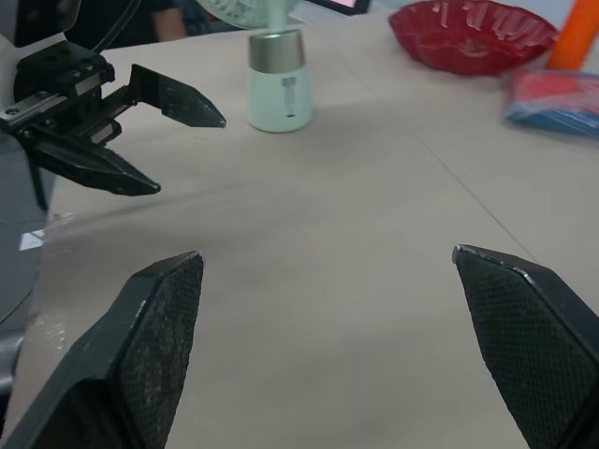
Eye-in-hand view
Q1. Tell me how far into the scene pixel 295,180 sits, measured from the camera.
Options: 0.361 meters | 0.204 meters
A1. 0.361 meters

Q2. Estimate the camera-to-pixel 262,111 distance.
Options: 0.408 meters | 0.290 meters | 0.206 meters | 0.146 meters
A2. 0.408 meters

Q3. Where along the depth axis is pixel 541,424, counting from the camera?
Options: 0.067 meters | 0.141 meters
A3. 0.067 meters

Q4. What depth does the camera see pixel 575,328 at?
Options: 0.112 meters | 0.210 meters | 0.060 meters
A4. 0.060 meters

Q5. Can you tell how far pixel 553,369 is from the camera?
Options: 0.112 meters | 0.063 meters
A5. 0.063 meters

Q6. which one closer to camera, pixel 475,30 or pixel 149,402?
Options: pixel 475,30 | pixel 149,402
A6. pixel 149,402

